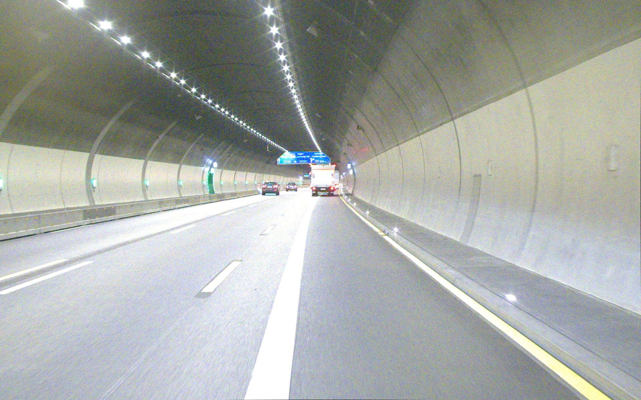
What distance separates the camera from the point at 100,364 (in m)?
9.33

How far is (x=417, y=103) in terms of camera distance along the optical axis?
124ft

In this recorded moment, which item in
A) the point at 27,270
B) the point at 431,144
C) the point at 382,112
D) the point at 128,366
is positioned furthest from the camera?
the point at 382,112

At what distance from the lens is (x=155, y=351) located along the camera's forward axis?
10.0 metres

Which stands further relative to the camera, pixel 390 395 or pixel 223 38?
pixel 223 38

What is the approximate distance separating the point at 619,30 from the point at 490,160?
39.8 ft

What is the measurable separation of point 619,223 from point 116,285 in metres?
6.96

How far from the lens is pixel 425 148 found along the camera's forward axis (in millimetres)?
41349

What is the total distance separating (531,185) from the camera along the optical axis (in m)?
20.3

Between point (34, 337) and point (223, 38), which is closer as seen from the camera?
point (34, 337)

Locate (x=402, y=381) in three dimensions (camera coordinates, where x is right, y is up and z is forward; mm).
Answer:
(644, -1407, 8719)

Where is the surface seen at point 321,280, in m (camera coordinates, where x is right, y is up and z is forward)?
(0.04, -1.29, 17.60)

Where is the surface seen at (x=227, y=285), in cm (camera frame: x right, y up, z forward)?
(-131, -129, 1660)

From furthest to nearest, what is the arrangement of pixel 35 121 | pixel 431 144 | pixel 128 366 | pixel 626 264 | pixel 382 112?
1. pixel 382 112
2. pixel 35 121
3. pixel 431 144
4. pixel 626 264
5. pixel 128 366

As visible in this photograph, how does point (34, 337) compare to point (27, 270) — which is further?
point (27, 270)

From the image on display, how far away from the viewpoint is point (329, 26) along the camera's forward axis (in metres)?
39.0

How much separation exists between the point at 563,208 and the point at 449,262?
365 cm

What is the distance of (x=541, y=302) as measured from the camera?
1387cm

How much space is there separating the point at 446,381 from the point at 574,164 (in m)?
8.94

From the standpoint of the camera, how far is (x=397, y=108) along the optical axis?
148 ft

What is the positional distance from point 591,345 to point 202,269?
984 cm

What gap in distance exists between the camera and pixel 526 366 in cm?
956

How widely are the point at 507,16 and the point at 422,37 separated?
356 inches
